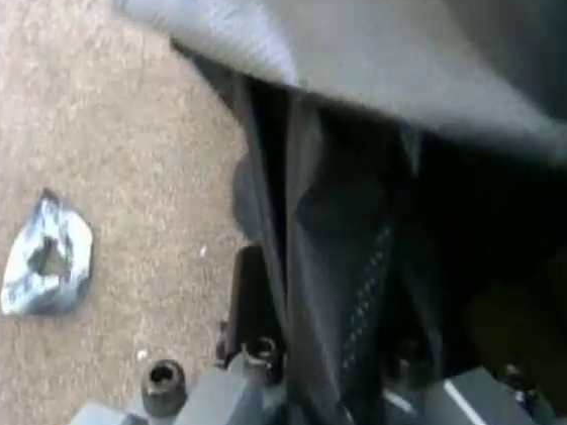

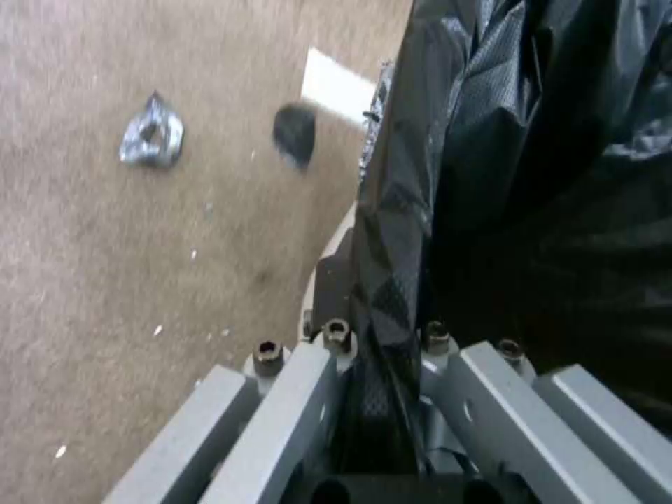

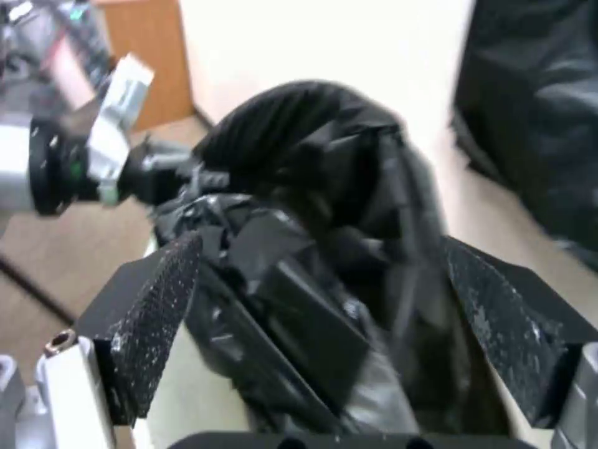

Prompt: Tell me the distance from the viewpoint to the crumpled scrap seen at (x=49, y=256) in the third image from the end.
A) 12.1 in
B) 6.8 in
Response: A

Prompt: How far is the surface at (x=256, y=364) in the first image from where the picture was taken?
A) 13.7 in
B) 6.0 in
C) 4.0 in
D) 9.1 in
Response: C

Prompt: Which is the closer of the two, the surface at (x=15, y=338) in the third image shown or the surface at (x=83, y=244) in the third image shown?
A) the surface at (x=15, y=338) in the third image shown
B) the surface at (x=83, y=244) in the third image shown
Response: A

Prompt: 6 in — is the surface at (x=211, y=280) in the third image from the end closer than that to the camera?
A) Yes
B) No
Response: B

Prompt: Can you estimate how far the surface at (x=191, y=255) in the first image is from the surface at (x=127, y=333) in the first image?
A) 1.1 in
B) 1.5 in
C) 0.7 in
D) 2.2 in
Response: D

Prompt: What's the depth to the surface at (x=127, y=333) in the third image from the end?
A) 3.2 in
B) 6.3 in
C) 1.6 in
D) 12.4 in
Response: D

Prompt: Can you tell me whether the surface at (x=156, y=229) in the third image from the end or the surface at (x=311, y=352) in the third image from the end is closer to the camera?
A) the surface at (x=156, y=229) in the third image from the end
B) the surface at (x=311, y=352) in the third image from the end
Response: B

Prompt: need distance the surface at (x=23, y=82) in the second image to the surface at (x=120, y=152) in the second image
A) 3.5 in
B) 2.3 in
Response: A

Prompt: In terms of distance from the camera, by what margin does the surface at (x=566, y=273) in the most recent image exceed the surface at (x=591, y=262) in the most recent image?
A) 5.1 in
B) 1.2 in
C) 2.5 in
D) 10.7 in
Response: A

